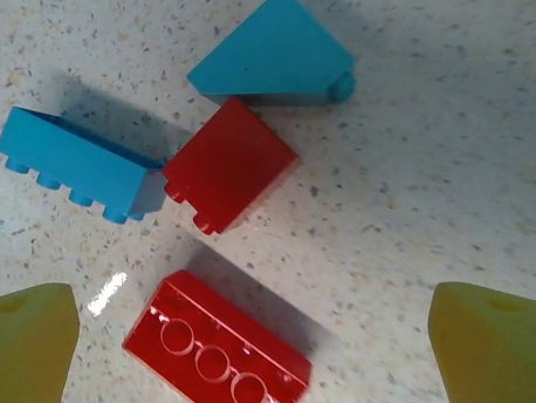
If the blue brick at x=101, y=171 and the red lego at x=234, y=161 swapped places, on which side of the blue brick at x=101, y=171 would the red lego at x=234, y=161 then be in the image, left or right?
left

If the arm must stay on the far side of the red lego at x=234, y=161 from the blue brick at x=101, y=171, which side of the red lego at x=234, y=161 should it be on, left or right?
right

